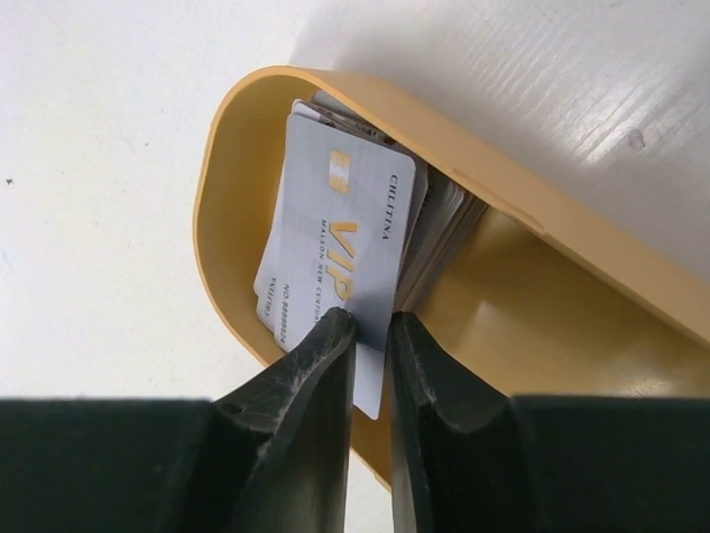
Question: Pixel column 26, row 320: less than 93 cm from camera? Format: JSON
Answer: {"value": true}

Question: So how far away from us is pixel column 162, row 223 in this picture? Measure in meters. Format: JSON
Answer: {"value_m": 0.274}

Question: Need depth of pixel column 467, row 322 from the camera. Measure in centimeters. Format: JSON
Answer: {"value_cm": 16.8}

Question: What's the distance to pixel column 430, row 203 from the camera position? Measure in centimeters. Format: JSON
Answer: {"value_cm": 13.7}

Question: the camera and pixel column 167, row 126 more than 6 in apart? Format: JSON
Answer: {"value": true}

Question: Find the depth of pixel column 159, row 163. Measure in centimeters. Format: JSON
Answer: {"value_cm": 25.9}

